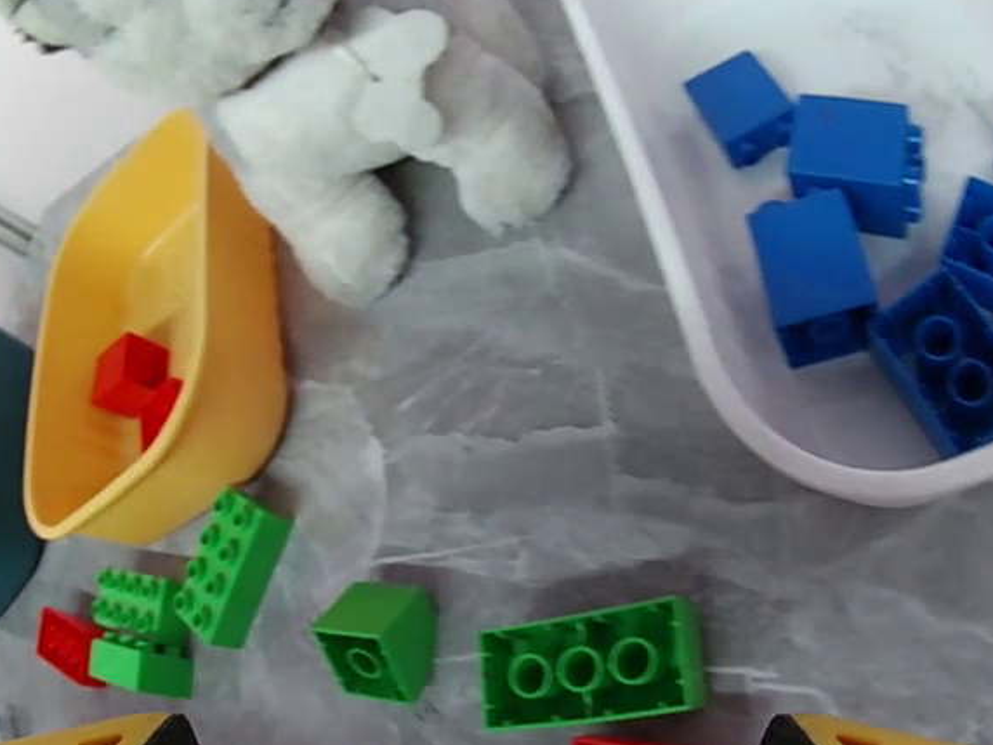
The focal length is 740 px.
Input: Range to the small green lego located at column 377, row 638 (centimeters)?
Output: 22 cm.
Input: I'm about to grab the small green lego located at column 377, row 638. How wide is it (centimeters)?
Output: 4 cm.
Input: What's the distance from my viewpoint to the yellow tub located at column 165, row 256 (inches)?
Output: 18 in.
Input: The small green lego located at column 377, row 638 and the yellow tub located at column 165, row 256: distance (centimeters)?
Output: 33 cm.
